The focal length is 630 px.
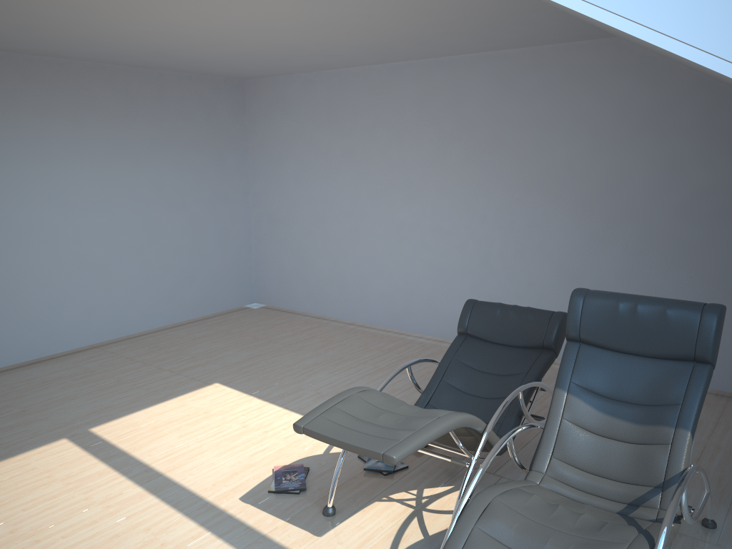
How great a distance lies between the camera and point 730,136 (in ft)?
16.2

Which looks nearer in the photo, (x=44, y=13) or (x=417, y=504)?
(x=417, y=504)

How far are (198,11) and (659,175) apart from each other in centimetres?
382

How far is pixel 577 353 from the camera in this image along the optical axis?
11.1 feet

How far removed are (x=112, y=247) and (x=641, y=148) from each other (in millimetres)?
5301

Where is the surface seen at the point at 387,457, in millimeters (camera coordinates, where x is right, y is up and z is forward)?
(93, -804, 2789)

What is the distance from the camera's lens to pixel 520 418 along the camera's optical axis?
378cm

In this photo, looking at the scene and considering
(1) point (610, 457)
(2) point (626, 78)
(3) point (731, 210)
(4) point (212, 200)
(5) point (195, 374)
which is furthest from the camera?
(4) point (212, 200)

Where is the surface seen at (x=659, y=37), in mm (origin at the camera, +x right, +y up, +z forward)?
(1173, 947, 2534)

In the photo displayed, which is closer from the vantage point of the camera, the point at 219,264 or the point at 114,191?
the point at 114,191

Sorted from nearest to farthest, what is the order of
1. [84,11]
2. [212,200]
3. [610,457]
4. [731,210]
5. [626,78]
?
[610,457] < [84,11] < [731,210] < [626,78] < [212,200]

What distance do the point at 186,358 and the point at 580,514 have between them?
4.58 metres

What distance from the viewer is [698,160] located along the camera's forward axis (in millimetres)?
5084

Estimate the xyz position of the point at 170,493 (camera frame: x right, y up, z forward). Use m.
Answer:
(-1.17, -1.32, 3.81)

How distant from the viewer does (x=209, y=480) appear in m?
3.95

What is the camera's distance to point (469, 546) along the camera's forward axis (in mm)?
2471

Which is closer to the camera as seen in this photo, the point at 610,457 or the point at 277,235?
the point at 610,457

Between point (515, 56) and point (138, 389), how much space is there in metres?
4.53

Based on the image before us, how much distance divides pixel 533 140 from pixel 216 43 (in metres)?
2.96

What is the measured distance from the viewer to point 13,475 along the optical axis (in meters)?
4.05

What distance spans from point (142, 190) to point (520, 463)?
17.6 feet

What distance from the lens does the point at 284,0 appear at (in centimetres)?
394

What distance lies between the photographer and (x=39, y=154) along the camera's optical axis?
6.09m
